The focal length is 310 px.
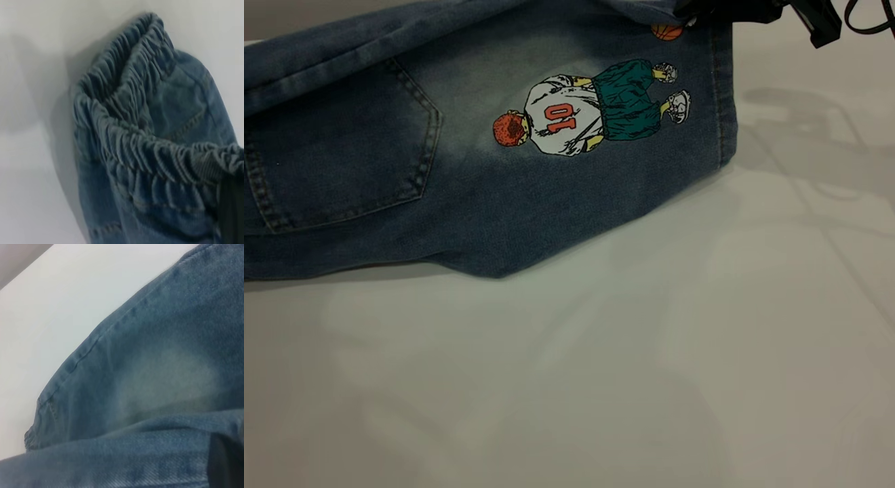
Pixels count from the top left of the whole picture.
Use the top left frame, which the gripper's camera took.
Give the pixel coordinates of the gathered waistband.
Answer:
(142,147)

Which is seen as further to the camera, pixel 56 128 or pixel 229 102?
pixel 229 102

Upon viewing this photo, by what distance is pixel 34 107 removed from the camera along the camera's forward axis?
228 mm

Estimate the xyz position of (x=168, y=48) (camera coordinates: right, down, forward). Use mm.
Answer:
(42, -67, 282)

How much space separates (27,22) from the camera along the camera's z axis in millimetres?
211

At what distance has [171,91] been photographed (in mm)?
280

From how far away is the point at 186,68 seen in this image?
0.30 m

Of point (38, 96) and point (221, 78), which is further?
point (221, 78)

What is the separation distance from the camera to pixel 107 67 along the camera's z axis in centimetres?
24.0

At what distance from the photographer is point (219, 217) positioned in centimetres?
12.3

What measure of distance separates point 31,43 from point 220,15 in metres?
0.21

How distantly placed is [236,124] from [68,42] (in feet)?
0.92

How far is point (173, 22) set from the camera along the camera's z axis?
0.945 ft

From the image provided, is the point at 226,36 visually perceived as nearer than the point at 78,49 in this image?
No

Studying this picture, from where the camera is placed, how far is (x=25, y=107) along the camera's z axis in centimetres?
22.4

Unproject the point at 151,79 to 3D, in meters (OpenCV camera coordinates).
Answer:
(0.025, -0.036, 0.264)

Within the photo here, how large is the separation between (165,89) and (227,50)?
0.12 m

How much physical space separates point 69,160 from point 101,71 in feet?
0.25
